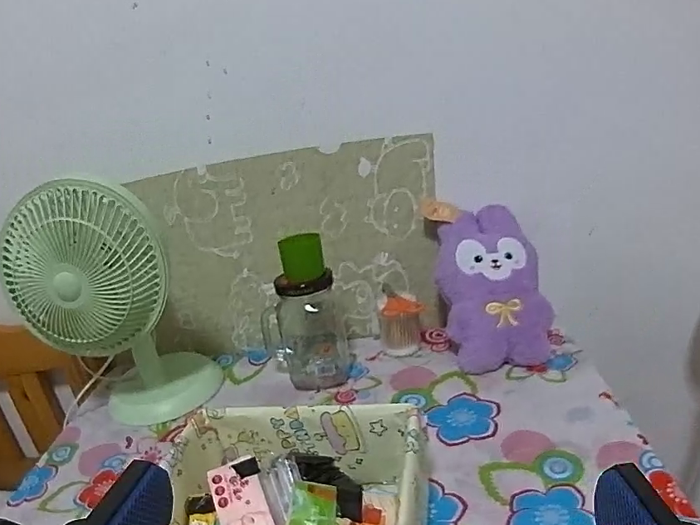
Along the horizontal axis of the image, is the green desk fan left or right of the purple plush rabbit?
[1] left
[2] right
1
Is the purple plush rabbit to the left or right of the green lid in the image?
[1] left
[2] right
2
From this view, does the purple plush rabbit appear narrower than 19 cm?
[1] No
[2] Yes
2
